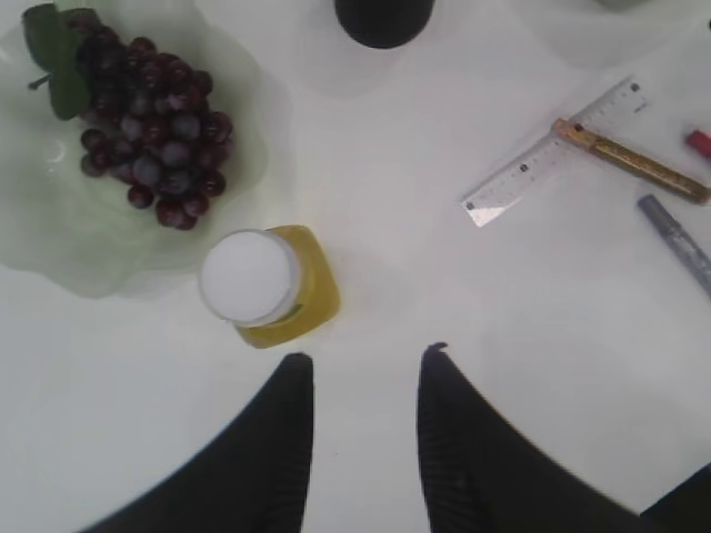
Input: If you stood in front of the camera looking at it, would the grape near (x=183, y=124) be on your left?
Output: No.
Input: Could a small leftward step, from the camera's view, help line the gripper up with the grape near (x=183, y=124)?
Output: Yes.
